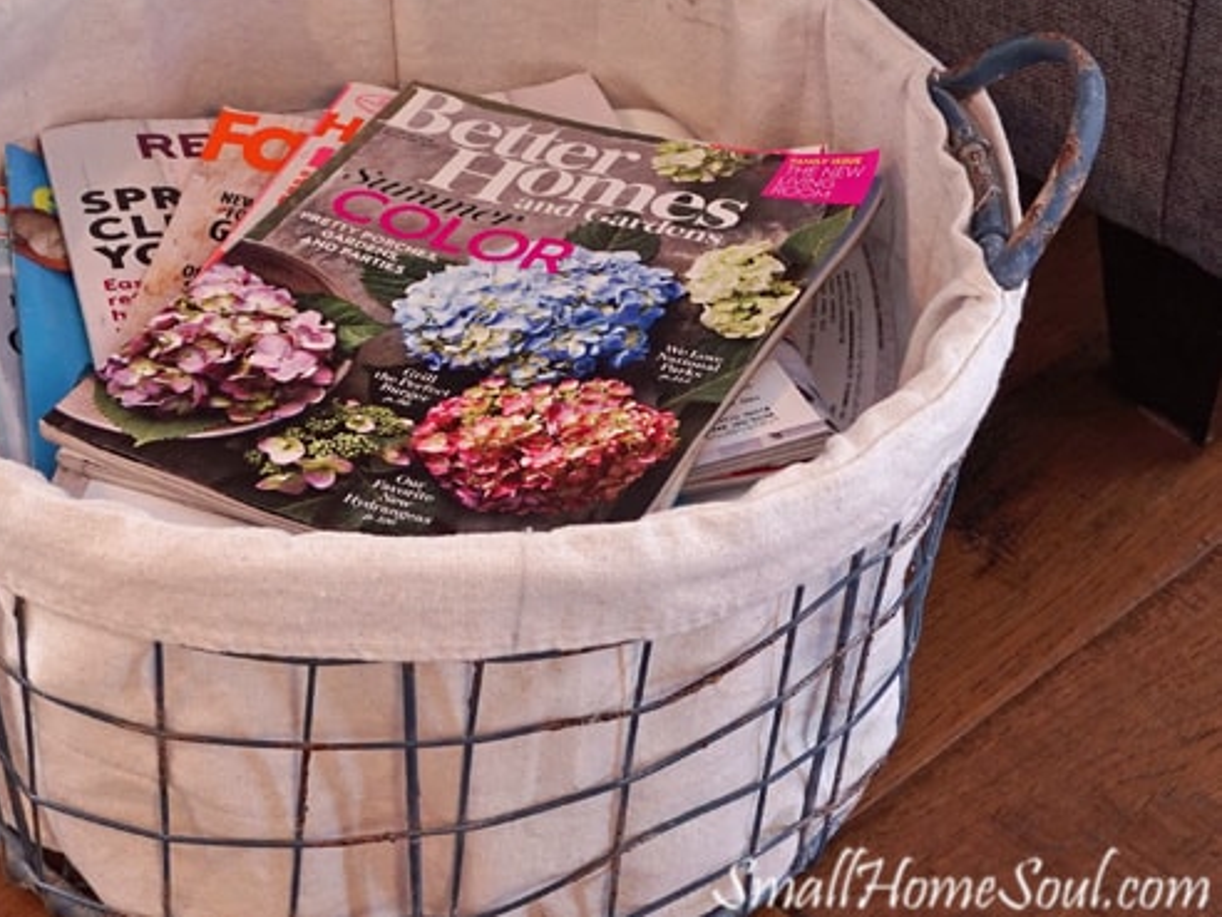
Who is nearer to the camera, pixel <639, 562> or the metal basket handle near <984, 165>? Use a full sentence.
From the camera's viewpoint, the closer of pixel <639, 562> and the metal basket handle near <984, 165> is pixel <639, 562>.
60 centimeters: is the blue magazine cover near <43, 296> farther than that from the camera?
yes
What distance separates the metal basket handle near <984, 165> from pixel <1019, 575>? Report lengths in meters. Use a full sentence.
The segment joining the metal basket handle near <984, 165> and pixel <1019, 575> has a length of 0.221 meters.
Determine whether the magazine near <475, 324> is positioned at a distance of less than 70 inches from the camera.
yes
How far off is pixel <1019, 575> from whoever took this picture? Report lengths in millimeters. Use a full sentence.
The range from the camera to pixel <1019, 575> is 1281 millimeters.
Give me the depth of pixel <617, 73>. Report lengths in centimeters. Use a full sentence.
Pixel <617, 73> lies at roughly 134.5 centimeters from the camera.
